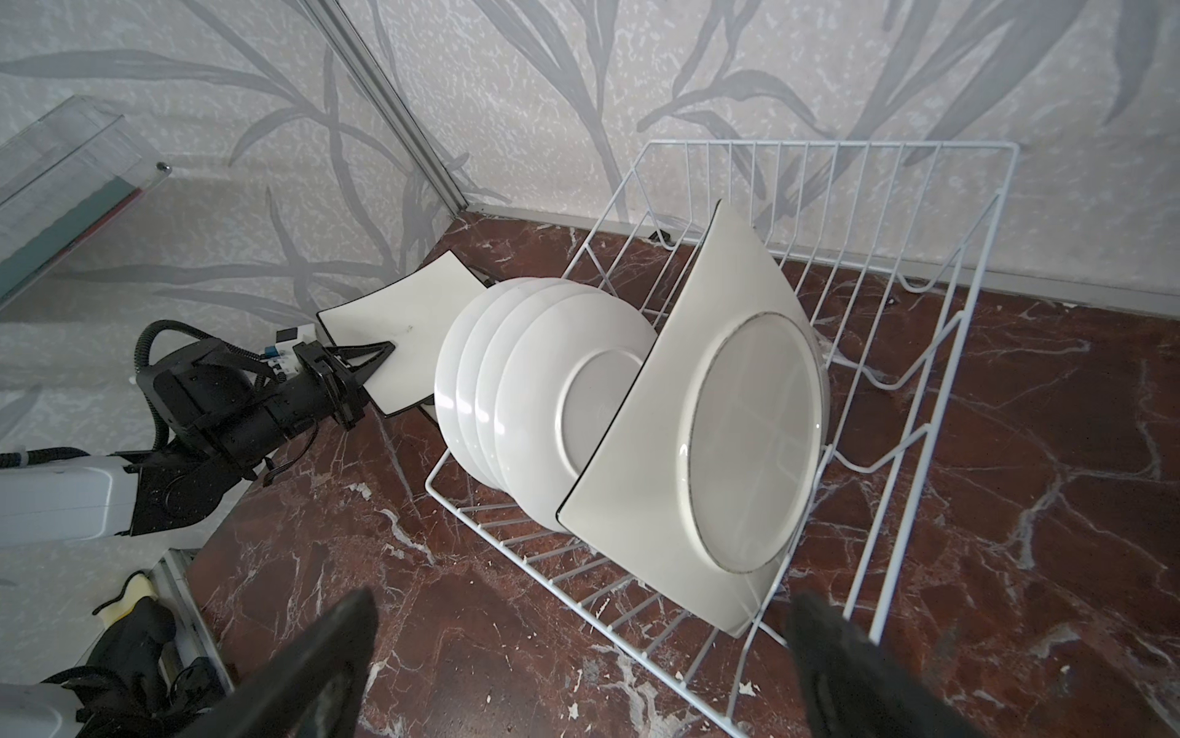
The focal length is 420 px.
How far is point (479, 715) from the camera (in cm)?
37.6
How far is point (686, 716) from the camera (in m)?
0.323
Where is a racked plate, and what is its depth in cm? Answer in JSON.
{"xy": [702, 416], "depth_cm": 23.4}
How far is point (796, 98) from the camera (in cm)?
39.4
